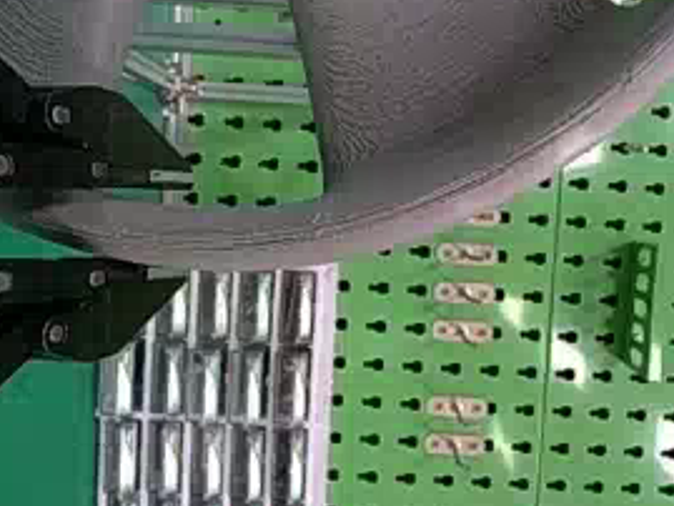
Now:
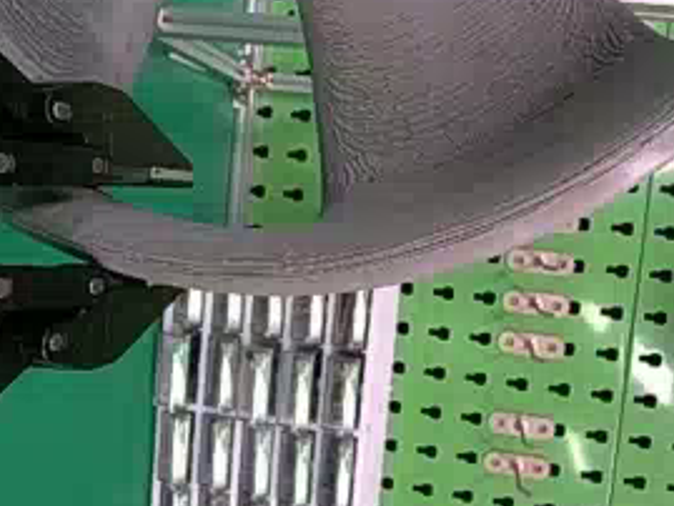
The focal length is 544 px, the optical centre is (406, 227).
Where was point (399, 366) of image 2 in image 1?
[340, 361]
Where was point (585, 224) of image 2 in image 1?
[505, 217]
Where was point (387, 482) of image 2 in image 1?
[333, 473]
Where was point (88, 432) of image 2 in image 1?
[33, 446]
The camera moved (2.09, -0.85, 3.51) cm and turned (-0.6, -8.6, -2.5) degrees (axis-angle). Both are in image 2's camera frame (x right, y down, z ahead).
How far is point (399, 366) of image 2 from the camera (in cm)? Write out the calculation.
Same point in image 1: (340, 361)
Lens distortion: small
Without the rotation = (340, 361) rotated by (0.6, 8.6, 2.5) degrees = (416, 353)
Shift in x = 416 - 399 = 17 px
Pixels from centre = 416 - 406 = 10 px
Depth = (focal length · move right - pixels from centre · move ahead) / shift = (544 · 2.09 - 10 · 3.51) / 17 = (1136.96 - 35.1) / 17 = 1101.86 / 17 = 64.8 cm
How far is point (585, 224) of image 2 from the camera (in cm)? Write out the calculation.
Same point in image 1: (505, 217)
Lens distortion: small
Without the rotation = (505, 217) rotated by (0.6, 8.6, 2.5) degrees = (593, 217)
Shift in x = 593 - 585 = 8 px, too small to triangulate
Depth by eye ≈ 63.3 cm
